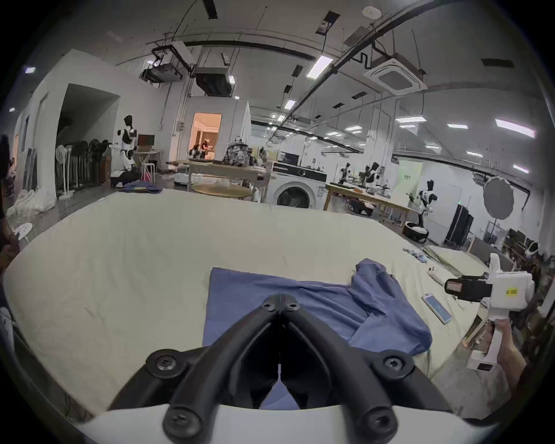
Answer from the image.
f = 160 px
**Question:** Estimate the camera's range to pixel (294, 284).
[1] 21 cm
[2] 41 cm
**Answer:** [2]

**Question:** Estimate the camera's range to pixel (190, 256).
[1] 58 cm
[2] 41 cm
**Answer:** [2]

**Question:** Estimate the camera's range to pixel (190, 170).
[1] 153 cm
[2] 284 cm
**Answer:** [1]

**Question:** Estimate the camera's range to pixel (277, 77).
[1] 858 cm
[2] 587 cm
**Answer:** [2]

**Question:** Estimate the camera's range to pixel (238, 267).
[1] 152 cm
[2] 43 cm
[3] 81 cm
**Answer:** [2]

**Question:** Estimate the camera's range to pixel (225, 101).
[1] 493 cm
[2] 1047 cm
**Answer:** [1]

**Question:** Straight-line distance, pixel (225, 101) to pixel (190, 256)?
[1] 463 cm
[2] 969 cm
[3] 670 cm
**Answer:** [3]

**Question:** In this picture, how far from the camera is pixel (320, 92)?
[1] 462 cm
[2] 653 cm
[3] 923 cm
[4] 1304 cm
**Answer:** [2]

